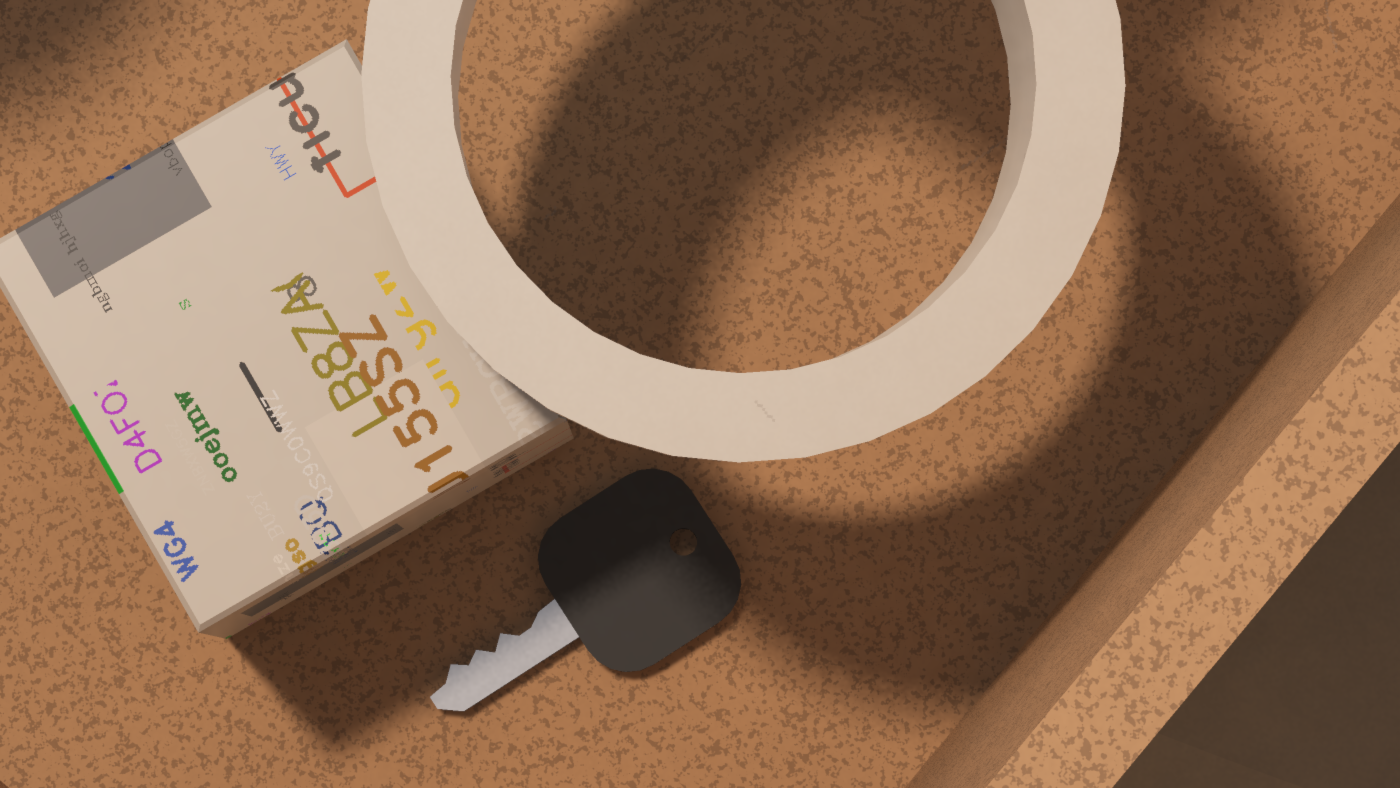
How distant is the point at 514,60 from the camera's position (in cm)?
90.4

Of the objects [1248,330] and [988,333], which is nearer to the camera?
[988,333]

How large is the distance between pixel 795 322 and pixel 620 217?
0.030 meters

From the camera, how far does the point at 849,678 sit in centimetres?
89.9

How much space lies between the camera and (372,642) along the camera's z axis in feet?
2.950

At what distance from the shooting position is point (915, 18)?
904 millimetres

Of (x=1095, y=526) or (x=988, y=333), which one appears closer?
(x=988, y=333)

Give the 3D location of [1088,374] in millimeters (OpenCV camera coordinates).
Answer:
(57, -3, 901)

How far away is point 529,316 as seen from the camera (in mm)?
800

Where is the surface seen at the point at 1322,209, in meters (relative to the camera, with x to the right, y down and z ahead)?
(0.091, -0.027, 0.903)

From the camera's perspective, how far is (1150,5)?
0.905 meters

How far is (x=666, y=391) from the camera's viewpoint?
800 millimetres

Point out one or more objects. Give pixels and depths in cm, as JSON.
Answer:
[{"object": "box", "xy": [263, 352], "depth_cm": 84.8}]

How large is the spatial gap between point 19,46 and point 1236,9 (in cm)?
17.8

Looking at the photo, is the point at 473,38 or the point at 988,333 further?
the point at 473,38

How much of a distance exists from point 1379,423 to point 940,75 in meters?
0.229

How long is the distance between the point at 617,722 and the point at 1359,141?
0.452 feet

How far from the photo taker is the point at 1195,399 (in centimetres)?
90.1
